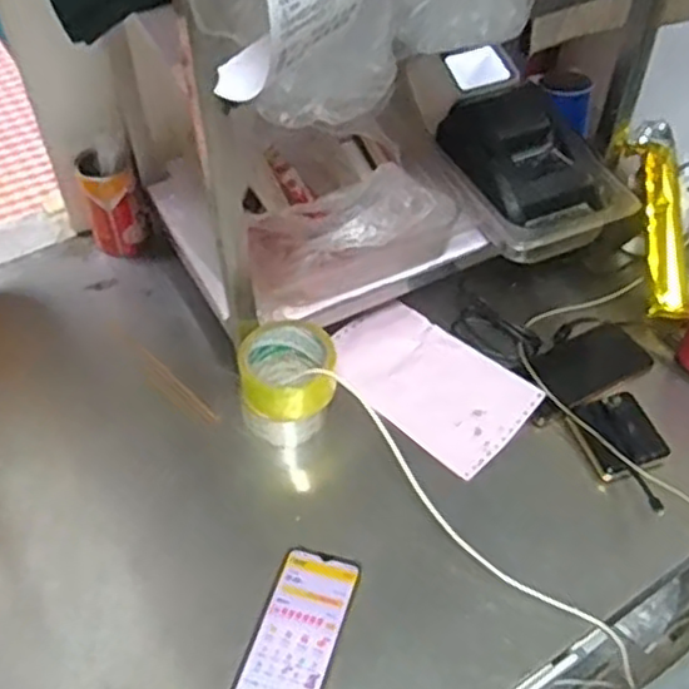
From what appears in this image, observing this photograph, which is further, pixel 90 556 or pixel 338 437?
pixel 338 437

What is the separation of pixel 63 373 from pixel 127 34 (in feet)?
1.207

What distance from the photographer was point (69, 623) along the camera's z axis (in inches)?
29.13

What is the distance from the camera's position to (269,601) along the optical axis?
73.7 cm

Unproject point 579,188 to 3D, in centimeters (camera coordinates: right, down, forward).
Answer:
(26.7, -17.7, 91.0)

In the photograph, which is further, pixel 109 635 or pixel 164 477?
pixel 164 477

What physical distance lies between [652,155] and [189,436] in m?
0.640

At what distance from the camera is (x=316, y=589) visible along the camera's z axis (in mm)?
737

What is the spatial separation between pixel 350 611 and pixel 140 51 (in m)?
0.609

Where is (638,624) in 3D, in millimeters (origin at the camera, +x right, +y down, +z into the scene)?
(387, 369, 1034)

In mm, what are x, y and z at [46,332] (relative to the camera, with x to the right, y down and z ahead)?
(-341, -13, 961)

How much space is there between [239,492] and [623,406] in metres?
0.417

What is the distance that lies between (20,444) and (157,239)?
31.3 cm

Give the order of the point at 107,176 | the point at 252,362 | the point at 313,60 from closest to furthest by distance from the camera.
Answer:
the point at 313,60 → the point at 252,362 → the point at 107,176

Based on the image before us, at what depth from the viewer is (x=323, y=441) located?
0.884 m

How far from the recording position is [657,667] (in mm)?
1466

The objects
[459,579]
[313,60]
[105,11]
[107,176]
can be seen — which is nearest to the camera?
[313,60]

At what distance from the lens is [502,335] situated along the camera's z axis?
0.948 metres

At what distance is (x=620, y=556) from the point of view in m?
0.786

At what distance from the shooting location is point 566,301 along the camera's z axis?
1.001 metres

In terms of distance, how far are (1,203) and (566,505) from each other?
2.780ft

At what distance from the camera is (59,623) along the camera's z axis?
2.428 feet

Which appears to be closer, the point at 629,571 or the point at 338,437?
the point at 629,571
